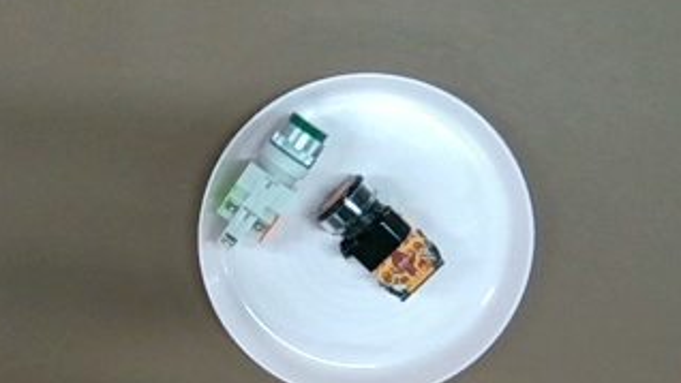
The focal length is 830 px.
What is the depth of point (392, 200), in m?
0.463
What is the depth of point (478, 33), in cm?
44.8
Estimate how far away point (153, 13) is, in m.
0.457
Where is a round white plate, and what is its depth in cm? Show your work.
Location: (300, 304)
Edge pixels: (198, 236), (532, 236)
Apparent size = 532 - 198 = 334 px
True size ≈ 18.5 cm
Distance = focal length * true size / apparent size = 830 * 18.5 / 334 = 46.0 cm
